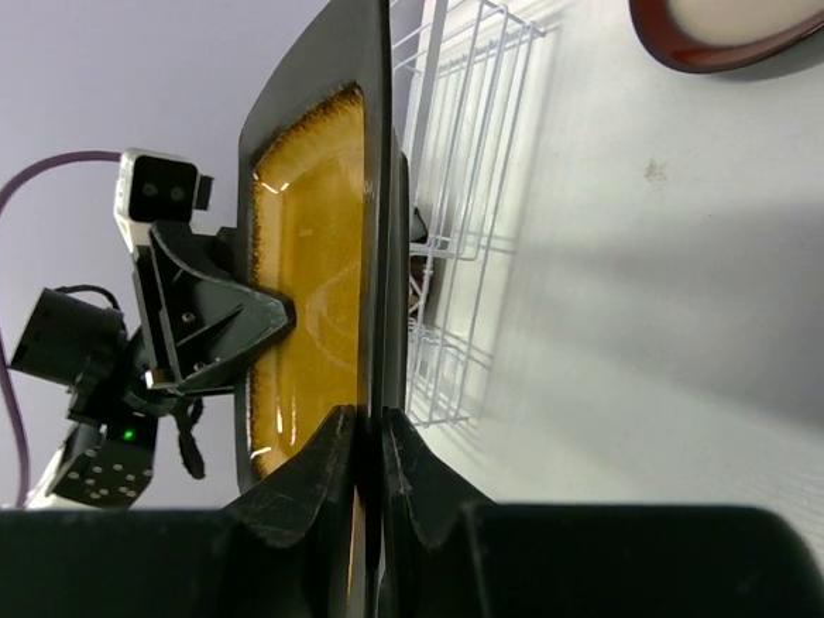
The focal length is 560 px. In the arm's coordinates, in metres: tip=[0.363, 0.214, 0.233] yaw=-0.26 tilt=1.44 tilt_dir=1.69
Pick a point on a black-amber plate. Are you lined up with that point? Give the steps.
Black-amber plate: pixel (323, 210)
Where the gripper would land if lowered straight down: right of the image
Gap right in the image: about -0.048 m
Gap up in the image: about 0.089 m
Image right, in the arm's axes = (cos(yaw), sin(yaw)) = (cos(-0.26), sin(-0.26)) = (0.966, -0.257)
Image up, in the arm's axes = (-sin(yaw), cos(yaw)) = (0.257, 0.966)
Move = gap right * image right + gap up * image up = -0.048 * (0.966, -0.257) + 0.089 * (0.257, 0.966) = (-0.023, 0.098) m
New position = tip + move = (0.363, 0.214) + (-0.023, 0.098) = (0.340, 0.312) m
Distance to move = sqrt((-0.023)^2 + 0.098^2) = 0.101 m
Lined up (within 0.02 m)? 0.101 >= 0.02, so no
